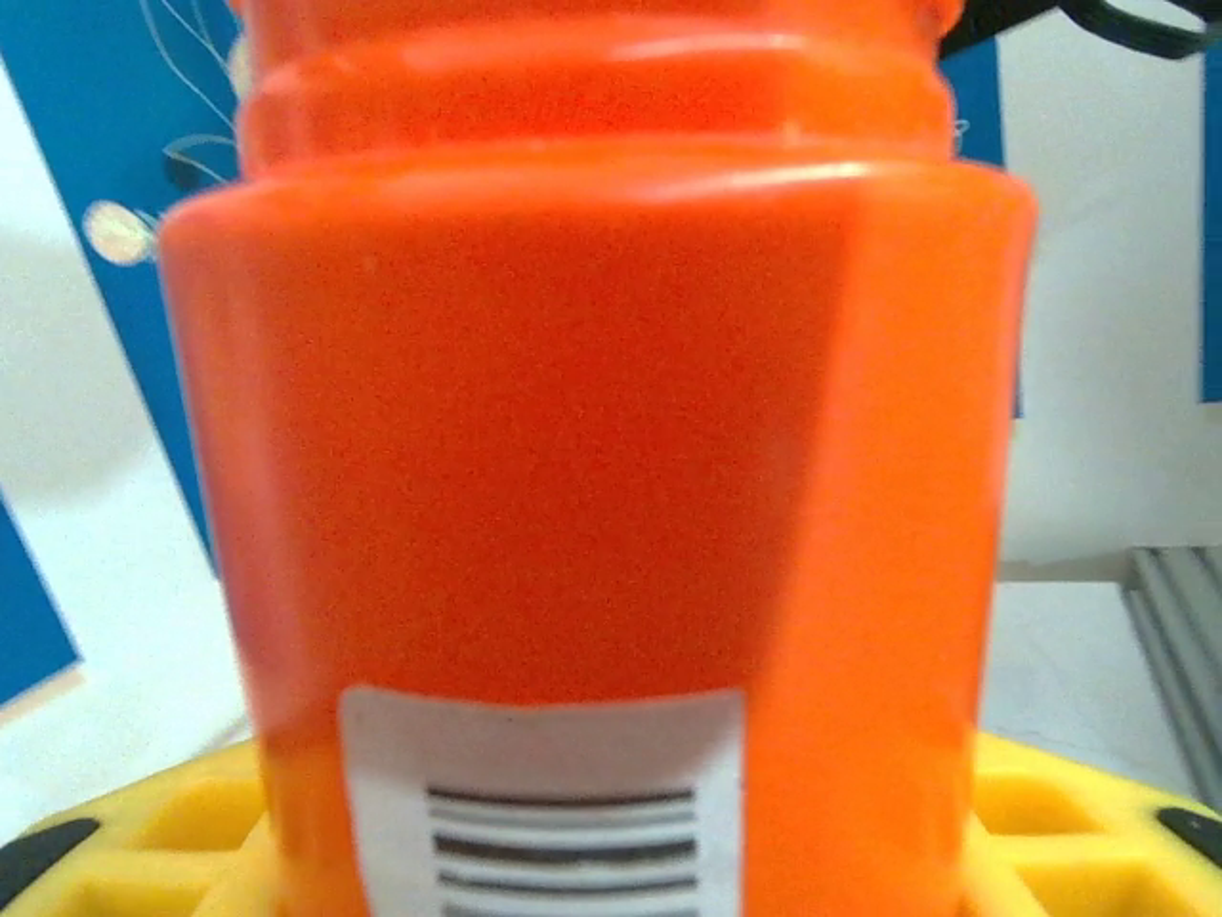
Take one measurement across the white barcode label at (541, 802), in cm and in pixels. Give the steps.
Real size ≈ 2.7 cm
Endpoints: (350, 802), (741, 802)
Size in the image = 741 - 350 = 391 px
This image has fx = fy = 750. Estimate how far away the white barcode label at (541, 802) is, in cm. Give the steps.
Depth = focal length × real size / size in the image = 750 × 2.7 / 391 = 5.2 cm
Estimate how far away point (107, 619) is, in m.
0.596
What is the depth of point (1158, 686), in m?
0.481
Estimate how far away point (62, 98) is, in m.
0.596
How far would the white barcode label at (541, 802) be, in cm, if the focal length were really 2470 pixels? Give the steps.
Depth = focal length × real size / size in the image = 2470 × 2.7 / 391 = 17.1 cm
